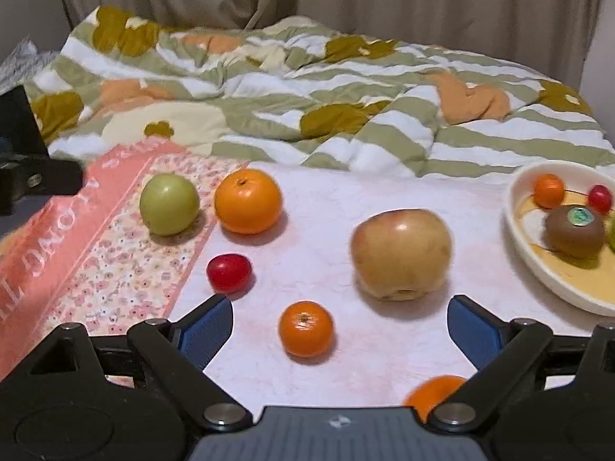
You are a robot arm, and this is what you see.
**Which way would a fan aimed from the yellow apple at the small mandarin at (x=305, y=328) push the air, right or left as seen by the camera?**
Left.

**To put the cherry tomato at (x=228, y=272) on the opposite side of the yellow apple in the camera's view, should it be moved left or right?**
Right.

